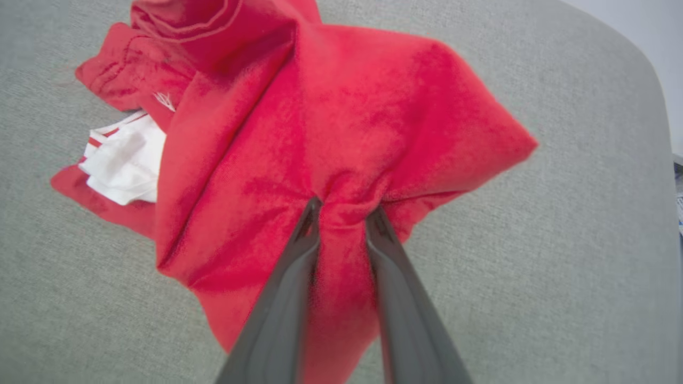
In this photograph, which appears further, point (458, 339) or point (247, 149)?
point (458, 339)

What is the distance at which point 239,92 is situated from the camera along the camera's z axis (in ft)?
0.348

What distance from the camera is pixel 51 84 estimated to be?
0.163 metres

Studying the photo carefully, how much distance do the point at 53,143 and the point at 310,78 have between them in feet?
0.586

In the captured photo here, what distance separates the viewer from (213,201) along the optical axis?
4.29 inches

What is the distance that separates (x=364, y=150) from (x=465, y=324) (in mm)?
133

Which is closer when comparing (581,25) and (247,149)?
(247,149)

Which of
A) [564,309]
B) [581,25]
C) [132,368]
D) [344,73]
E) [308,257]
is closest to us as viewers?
[308,257]

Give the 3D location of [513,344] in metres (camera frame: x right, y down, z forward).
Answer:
(0.106, 0.095, 0.155)

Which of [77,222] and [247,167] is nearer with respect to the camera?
[247,167]

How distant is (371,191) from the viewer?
91 millimetres

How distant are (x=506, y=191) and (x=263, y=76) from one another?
170 mm

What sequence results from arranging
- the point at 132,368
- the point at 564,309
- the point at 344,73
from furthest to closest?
the point at 564,309 → the point at 132,368 → the point at 344,73

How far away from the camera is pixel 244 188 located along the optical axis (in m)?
0.105

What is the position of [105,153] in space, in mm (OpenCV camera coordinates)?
(-120, -18, 130)

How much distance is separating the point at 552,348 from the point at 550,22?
0.285m

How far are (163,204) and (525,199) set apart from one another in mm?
216

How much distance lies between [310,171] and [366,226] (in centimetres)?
3.1

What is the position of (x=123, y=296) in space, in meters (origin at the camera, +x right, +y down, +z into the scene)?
(-0.122, 0.060, 0.143)

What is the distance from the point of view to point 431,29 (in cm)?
21.1

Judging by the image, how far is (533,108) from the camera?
202mm

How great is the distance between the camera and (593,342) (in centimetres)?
16.2

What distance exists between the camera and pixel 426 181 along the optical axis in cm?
9.1
